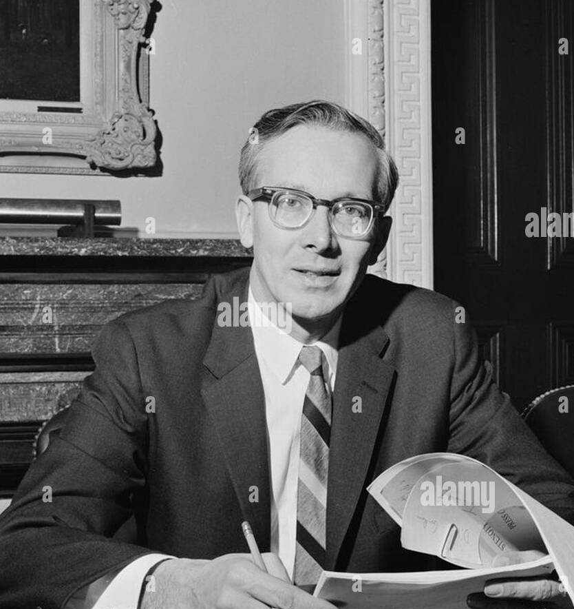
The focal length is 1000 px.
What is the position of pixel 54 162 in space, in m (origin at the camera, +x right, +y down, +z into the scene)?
(-0.75, -0.46, 3.23)

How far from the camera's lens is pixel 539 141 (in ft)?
13.2

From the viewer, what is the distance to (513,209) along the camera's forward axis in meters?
3.95

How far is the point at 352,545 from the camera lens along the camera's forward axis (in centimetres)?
160

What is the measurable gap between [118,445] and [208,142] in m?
2.00

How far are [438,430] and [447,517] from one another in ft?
1.64

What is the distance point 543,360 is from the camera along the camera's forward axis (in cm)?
394

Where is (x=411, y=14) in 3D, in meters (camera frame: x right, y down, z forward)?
(0.43, -1.01, 3.57)

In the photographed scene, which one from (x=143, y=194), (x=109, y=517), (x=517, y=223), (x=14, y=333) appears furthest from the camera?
(x=517, y=223)

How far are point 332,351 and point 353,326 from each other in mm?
73

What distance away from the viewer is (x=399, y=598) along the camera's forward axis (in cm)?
107

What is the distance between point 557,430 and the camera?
189 cm

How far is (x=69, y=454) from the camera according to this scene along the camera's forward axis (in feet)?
4.90

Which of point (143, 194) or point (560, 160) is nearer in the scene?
point (143, 194)

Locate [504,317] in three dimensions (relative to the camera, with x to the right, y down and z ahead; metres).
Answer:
(0.84, 0.05, 3.92)

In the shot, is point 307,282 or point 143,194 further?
point 143,194

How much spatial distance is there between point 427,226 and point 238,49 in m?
0.88

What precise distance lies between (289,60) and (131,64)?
562mm

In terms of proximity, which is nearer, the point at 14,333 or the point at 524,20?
the point at 14,333

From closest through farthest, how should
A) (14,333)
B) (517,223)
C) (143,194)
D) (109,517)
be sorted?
(109,517) → (14,333) → (143,194) → (517,223)

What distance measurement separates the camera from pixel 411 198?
349cm

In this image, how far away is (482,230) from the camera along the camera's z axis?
3.91 meters

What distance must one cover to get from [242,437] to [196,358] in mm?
170
